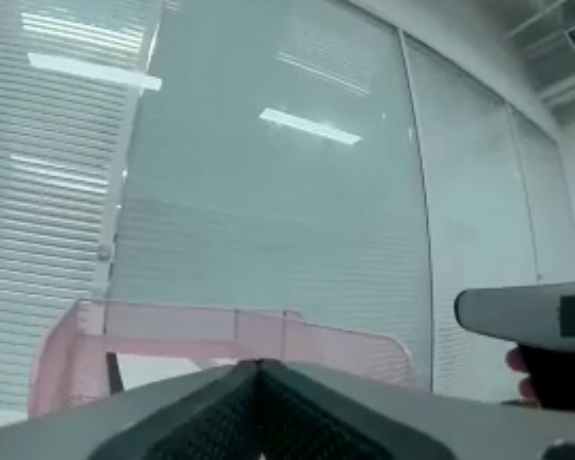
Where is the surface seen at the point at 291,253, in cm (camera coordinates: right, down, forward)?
(1.2, 6.5, 88.4)

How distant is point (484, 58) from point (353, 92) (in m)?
1.42

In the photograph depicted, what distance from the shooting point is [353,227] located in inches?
39.48

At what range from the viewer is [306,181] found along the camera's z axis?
93.9cm

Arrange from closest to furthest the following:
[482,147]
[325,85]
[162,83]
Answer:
1. [162,83]
2. [325,85]
3. [482,147]

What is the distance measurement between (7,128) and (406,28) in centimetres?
165.1

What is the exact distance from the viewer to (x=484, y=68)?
1751mm

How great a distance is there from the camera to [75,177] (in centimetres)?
62.6

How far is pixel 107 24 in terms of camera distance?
696mm

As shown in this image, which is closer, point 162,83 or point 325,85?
point 162,83

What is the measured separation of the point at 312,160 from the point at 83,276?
702 mm

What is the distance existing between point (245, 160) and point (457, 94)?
1.30 metres

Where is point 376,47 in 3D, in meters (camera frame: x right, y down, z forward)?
(0.397, -0.771, 1.228)

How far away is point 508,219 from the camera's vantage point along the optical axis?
155.7cm

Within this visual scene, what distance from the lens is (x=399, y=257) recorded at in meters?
1.09

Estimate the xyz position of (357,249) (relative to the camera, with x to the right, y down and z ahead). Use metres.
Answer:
(0.219, 0.061, 1.001)

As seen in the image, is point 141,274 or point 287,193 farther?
point 287,193

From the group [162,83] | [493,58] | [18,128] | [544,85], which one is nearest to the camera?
[18,128]

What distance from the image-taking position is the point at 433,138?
51.23 inches

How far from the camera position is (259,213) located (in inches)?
33.50

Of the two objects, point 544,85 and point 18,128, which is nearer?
point 18,128

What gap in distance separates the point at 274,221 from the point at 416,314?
24.68 inches

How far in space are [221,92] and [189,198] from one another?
33.0 centimetres
